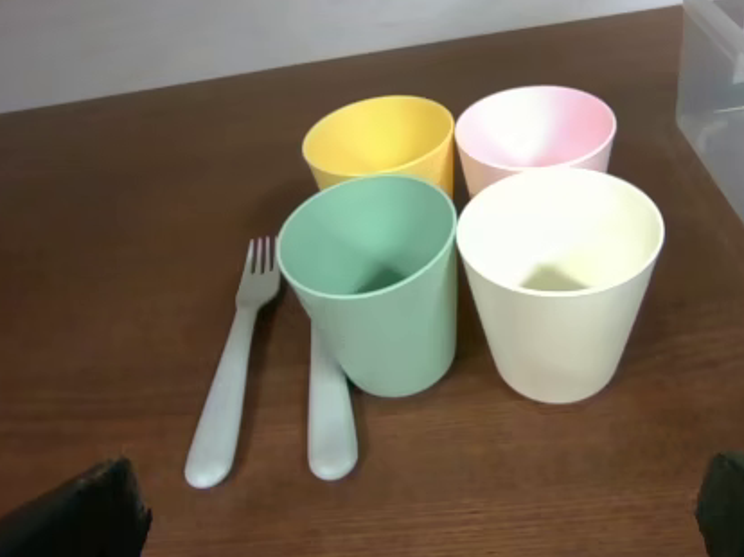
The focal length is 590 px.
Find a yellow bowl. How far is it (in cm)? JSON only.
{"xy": [387, 133], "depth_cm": 33.0}
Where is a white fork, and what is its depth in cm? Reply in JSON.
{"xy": [216, 433], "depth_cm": 27.2}
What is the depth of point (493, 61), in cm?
53.2
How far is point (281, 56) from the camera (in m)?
0.591
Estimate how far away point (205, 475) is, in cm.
25.9
